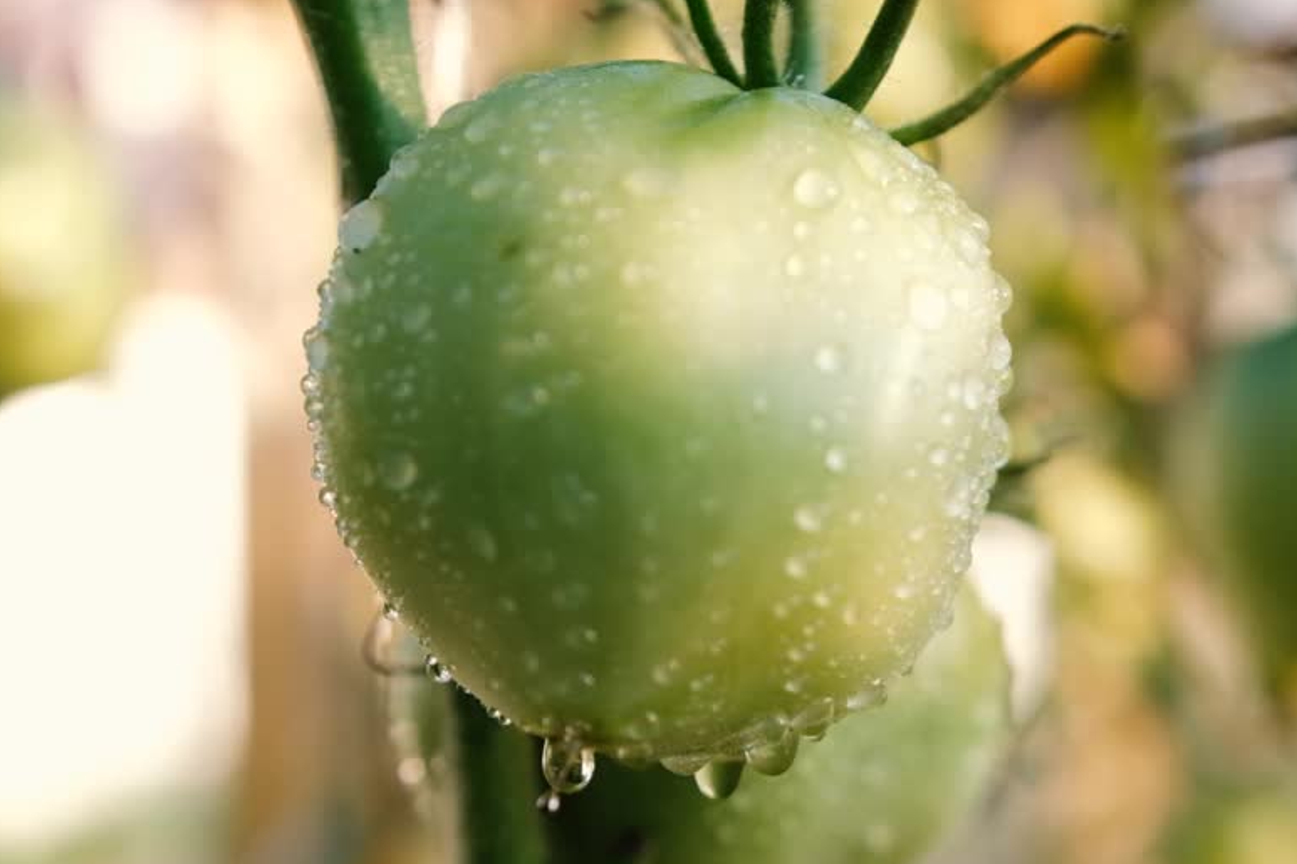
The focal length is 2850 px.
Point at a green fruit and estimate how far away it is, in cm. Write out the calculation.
Location: (661, 405)
Edges: (418, 140), (906, 663)
Span in the image = √((906 − 418)² + (663 − 140)²) = 715 px
Real span ≈ 6.4 cm
Depth = focal length × real span / span in the image = 2850 × 6.4 / 715 = 25.5 cm
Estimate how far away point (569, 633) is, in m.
0.258
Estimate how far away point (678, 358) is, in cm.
25.0
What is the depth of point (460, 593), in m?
0.257
